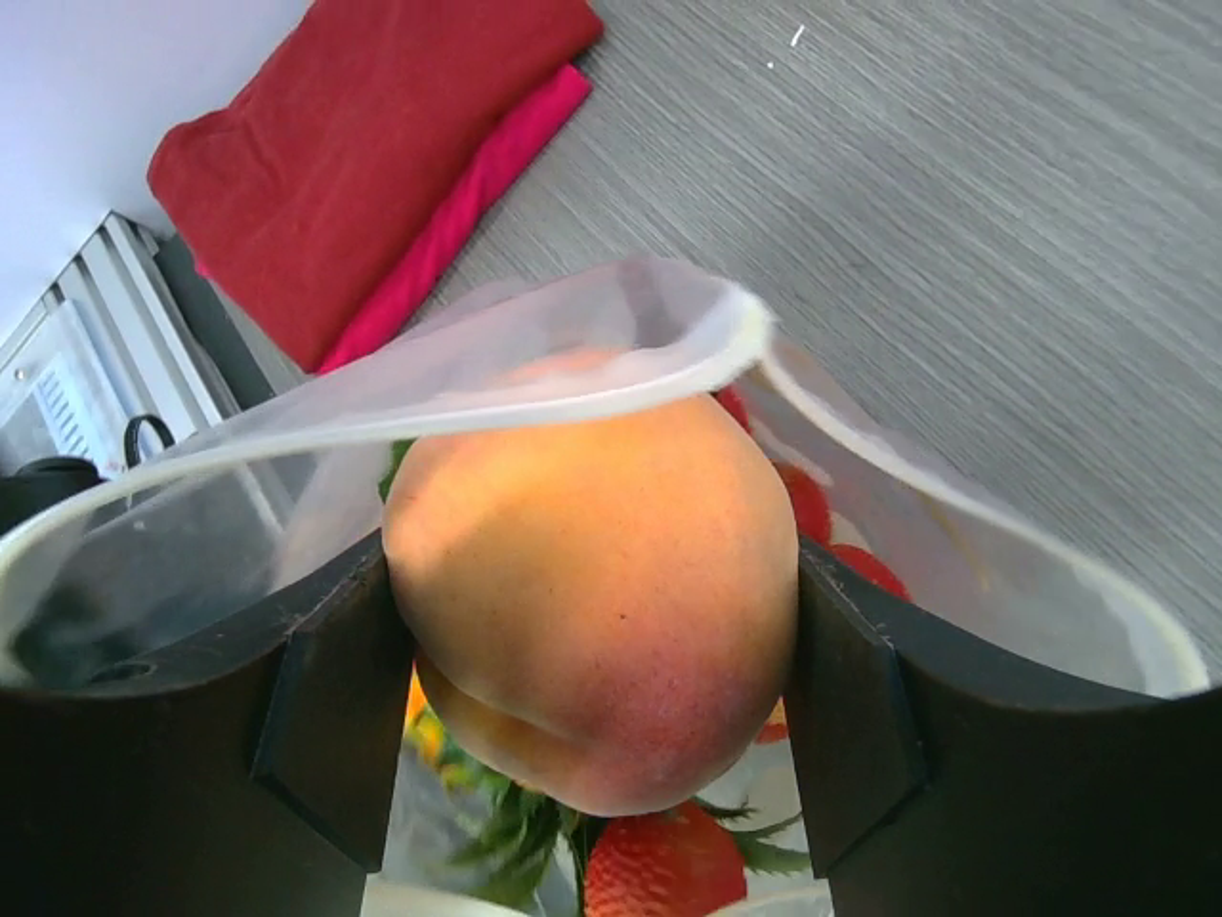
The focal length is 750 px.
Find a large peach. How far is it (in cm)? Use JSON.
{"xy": [594, 575], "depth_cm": 10.2}
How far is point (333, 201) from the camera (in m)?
0.403
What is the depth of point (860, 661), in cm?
9.7
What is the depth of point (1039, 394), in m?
0.285
